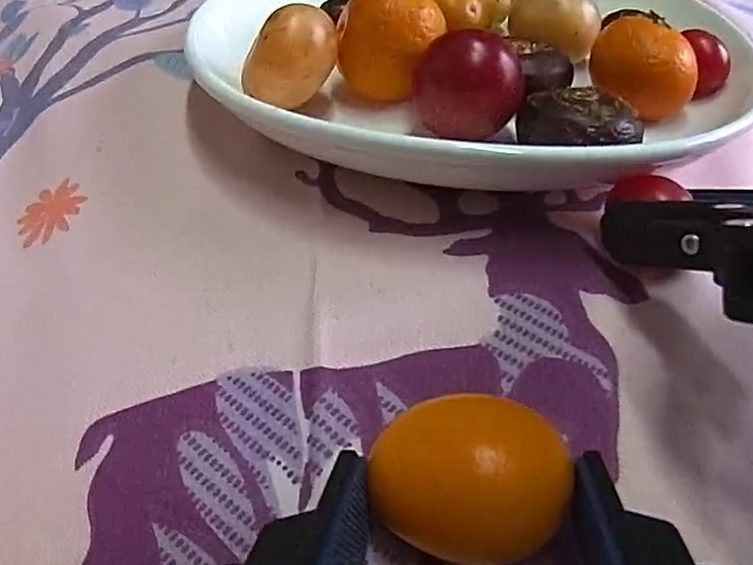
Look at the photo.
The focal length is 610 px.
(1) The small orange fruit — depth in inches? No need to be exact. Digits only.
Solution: 4
